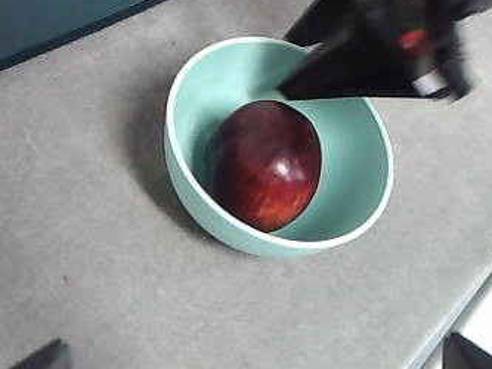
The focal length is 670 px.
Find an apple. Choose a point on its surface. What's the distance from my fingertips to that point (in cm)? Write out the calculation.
Where the fingertips would meet: pixel (264, 355), depth ≈ 12.3 cm
Apple: pixel (263, 160), depth ≈ 31.9 cm
Forward = object depth − fingertip depth = 31.9 − 12.3 = 19.6 cm
Right of the fingertips ≈ 0.1 cm
Down from the fingertips ≈ -4.6 cm
Total distance = √(forward² + right² + down²) = √(19.6² + 0.1² + (-4.6)²) = 20.1 cm
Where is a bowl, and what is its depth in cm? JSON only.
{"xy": [237, 71], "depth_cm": 36.3}
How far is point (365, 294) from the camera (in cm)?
37.0
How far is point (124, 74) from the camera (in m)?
0.38
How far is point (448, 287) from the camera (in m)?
0.40
